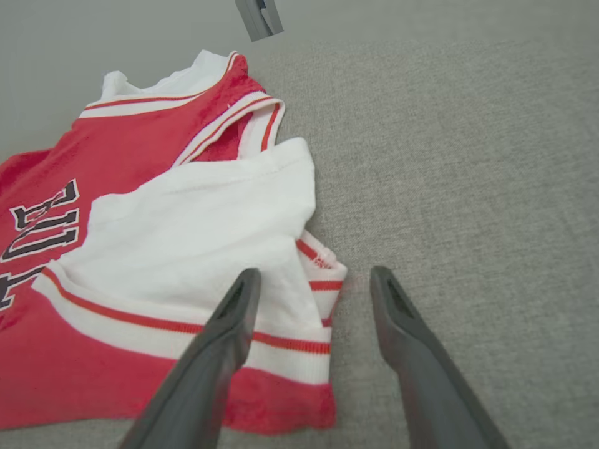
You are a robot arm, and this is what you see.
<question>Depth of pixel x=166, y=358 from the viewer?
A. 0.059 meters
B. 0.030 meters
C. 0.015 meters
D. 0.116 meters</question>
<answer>D</answer>
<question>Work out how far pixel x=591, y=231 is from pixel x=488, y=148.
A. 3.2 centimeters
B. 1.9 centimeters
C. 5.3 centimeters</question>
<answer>C</answer>
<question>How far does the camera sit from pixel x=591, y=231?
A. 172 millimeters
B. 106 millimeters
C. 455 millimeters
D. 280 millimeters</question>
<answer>B</answer>
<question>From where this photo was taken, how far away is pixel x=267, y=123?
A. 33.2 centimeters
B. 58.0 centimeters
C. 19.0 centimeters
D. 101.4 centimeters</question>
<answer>C</answer>
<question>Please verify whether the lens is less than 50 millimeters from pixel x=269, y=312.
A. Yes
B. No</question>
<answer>B</answer>
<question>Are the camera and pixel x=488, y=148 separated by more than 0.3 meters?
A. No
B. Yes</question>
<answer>A</answer>
